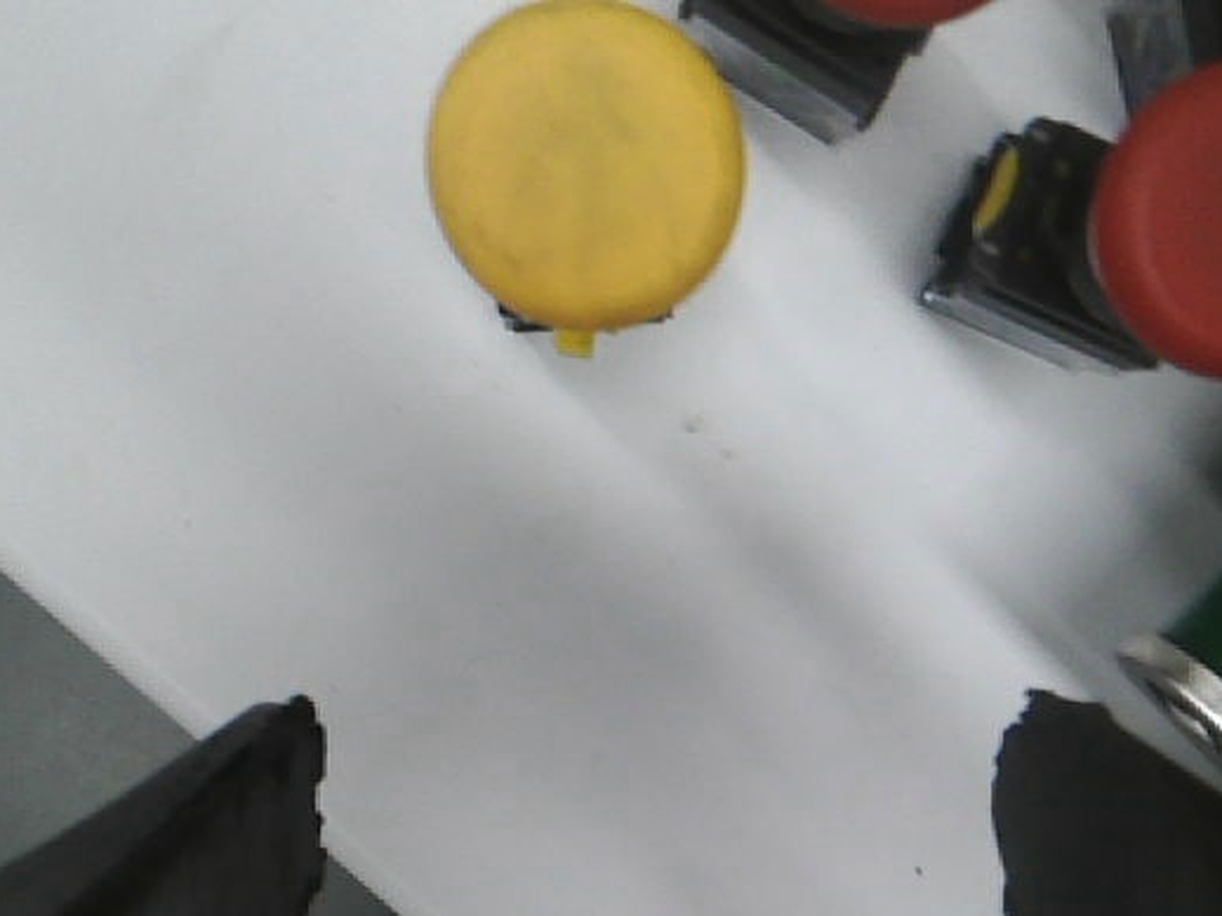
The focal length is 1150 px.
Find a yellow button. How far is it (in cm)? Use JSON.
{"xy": [585, 158], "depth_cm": 14.0}
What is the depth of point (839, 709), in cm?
22.6
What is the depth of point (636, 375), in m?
0.21
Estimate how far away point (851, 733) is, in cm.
22.7
